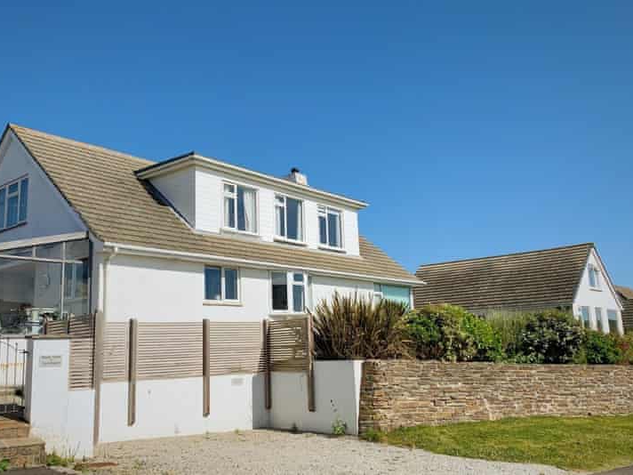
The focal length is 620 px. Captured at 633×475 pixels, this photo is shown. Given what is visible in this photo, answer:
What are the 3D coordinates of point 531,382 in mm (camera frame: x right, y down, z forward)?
(6553, 4414, 19109)

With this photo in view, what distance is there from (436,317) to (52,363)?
11302mm

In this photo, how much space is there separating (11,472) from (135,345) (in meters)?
5.36

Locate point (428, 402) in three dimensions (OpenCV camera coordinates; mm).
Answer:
(2923, 4327, 16336)

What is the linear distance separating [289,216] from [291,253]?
1895 mm

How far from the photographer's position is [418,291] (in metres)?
39.8

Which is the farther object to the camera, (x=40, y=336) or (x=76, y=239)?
(x=76, y=239)

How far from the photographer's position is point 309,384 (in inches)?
653

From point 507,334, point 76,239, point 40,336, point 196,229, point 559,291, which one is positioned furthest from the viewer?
point 559,291

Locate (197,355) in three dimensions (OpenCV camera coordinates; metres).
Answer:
(-3.17, 3.15, 16.47)

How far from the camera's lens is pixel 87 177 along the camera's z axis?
1806 centimetres

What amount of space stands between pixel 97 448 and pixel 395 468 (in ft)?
20.7

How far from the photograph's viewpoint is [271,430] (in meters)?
17.2

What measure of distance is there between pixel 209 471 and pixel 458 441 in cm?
618

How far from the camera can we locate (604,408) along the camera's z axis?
21180 mm

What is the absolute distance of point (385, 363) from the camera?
15.8 m

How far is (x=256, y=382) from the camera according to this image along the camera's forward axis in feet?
57.9

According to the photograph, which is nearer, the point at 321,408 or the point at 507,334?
the point at 321,408

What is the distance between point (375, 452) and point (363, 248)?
13.9m

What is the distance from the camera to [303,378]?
55.5ft

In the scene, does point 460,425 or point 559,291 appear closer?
point 460,425

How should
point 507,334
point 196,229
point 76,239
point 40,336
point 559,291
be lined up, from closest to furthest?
point 40,336
point 76,239
point 196,229
point 507,334
point 559,291

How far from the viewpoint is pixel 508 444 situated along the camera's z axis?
1401 cm
